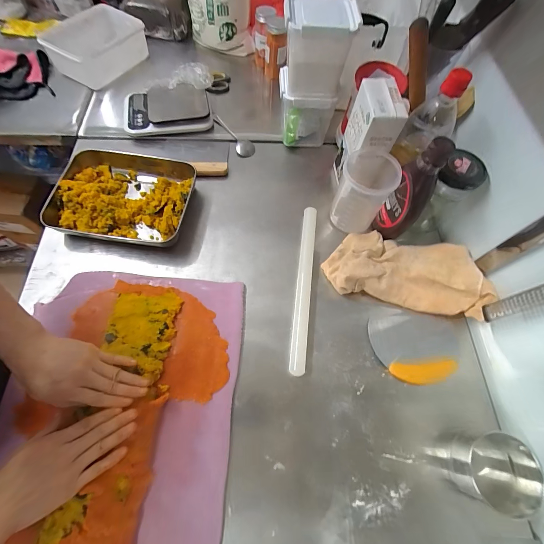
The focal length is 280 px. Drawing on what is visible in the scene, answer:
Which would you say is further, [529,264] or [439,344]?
[439,344]

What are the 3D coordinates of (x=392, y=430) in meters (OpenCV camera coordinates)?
(0.187, 0.245, 0.435)

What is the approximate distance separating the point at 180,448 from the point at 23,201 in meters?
1.001

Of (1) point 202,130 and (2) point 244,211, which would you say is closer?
(2) point 244,211

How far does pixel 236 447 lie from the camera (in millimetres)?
418

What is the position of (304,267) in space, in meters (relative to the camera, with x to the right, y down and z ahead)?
(0.063, -0.009, 0.539)

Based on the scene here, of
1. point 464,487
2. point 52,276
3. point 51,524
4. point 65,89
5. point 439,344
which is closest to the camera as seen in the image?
point 51,524

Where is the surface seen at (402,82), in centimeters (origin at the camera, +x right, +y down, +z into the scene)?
(26.0, -37.6, 55.9)

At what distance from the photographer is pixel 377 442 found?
0.428 m

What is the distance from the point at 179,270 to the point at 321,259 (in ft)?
0.923

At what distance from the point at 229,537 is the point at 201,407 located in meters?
0.162

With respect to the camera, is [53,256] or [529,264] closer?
[529,264]

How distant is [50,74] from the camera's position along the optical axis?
29.13 inches

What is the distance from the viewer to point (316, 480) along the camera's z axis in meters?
0.405

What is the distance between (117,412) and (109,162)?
50.0 centimetres

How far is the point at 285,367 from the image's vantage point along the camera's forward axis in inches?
18.32

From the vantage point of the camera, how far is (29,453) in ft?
1.120

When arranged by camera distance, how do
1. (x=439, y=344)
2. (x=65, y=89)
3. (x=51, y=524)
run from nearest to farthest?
(x=51, y=524), (x=439, y=344), (x=65, y=89)

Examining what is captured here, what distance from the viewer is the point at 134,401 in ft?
1.330

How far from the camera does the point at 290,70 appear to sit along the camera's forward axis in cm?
53.1

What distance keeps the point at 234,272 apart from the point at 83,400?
0.975 feet

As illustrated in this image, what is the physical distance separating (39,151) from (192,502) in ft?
3.810

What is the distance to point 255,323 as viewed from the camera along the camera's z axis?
0.498 metres
